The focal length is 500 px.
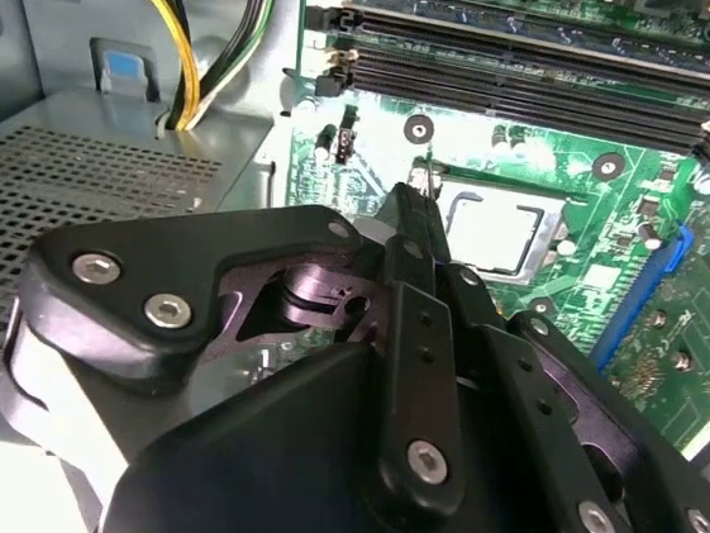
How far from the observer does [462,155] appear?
0.196 meters

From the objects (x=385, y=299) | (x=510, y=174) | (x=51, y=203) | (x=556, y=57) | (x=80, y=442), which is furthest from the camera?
(x=510, y=174)

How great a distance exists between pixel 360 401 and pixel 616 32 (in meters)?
0.152

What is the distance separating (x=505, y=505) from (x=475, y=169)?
149 mm

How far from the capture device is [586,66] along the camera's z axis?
16.5cm

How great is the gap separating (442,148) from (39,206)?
5.40 inches

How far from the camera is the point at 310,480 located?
0.064 m

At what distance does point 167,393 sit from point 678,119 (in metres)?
0.188

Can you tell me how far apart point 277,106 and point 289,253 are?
0.124 meters

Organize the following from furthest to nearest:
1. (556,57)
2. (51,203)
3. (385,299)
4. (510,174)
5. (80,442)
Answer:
(510,174)
(556,57)
(51,203)
(385,299)
(80,442)

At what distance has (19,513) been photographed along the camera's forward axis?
10.6cm

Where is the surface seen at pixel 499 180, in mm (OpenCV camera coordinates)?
(59, -35, 200)

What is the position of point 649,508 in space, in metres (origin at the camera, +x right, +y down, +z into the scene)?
(0.049, 0.040, 0.082)

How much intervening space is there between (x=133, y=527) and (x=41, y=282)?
0.034m

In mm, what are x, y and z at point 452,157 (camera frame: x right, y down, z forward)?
(39, -43, 197)

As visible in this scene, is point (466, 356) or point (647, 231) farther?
point (647, 231)

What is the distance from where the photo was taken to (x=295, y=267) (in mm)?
107

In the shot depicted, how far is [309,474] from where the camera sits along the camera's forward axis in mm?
65

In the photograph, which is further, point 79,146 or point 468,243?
point 468,243

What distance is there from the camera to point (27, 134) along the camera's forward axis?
17.2cm

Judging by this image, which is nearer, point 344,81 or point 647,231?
point 344,81

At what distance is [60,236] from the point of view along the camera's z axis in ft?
0.241

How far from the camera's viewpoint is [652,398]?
0.650 ft
